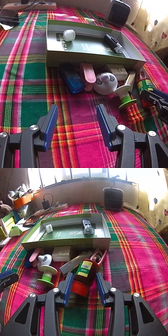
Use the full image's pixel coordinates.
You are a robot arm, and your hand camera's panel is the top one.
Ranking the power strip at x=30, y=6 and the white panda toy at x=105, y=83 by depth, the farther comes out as the power strip.
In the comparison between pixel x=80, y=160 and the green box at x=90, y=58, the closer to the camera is pixel x=80, y=160.
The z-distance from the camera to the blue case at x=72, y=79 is 0.159 metres.
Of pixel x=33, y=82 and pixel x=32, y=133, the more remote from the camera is pixel x=33, y=82.
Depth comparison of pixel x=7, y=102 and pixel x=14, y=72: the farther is pixel x=14, y=72.
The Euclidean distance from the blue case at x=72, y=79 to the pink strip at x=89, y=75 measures 0.027 metres.
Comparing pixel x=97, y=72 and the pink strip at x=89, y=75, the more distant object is pixel x=97, y=72.
